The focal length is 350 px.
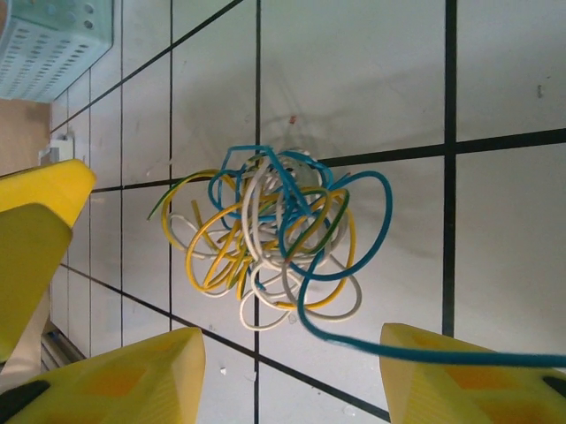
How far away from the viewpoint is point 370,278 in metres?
0.139

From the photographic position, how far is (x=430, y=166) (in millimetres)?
121

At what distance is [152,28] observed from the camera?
0.280 metres

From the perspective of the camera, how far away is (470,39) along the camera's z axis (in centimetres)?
11.2

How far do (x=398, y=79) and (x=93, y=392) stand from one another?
0.434ft

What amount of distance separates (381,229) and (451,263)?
1.04 inches

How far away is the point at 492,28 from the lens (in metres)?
0.107

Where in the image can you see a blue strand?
(424, 353)

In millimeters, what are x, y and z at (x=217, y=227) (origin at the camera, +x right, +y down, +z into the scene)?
(-40, 7, 214)

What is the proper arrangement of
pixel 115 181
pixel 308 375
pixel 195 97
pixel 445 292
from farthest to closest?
1. pixel 115 181
2. pixel 195 97
3. pixel 308 375
4. pixel 445 292

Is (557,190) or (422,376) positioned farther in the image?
(557,190)

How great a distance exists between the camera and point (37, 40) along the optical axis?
1.048 feet

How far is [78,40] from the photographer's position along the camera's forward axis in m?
0.325

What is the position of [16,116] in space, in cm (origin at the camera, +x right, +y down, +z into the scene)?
(-44.4, -16.6, 57.6)

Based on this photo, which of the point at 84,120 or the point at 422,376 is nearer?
the point at 422,376

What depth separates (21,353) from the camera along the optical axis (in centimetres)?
58.9

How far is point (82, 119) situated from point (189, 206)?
277mm

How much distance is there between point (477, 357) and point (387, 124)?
0.292 ft
